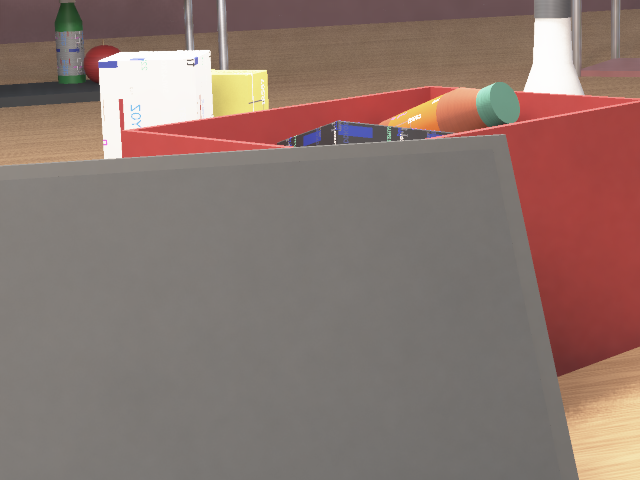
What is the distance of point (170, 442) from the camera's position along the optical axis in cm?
74.8

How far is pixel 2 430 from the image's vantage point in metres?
0.74

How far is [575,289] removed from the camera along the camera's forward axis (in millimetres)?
1037

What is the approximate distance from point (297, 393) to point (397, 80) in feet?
7.49

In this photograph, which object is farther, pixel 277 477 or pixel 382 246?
pixel 382 246

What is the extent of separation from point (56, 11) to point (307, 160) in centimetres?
374.6

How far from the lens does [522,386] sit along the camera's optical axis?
2.582 feet

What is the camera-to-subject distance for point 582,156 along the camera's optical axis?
40.36 inches

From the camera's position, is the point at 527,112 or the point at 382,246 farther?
the point at 527,112

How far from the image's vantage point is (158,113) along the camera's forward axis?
116.6cm

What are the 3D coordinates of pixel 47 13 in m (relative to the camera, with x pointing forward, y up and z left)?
(4.438, 0.633, 0.761)

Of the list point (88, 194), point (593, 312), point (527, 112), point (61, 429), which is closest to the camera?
point (61, 429)

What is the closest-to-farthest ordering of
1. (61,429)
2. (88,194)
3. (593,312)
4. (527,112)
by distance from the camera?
(61,429) < (88,194) < (593,312) < (527,112)

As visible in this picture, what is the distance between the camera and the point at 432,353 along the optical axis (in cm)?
78.7

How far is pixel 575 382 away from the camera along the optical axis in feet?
3.35

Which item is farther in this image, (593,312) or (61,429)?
(593,312)

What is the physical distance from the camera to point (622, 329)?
1082mm

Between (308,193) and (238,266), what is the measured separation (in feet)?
0.18

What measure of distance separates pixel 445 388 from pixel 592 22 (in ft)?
12.53

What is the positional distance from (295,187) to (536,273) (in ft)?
0.81

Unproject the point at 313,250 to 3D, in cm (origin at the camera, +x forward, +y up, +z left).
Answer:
(79.9, -0.5, 0.3)

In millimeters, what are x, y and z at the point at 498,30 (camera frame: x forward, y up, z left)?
(4277, 564, -481)

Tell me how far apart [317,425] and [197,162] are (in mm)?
150
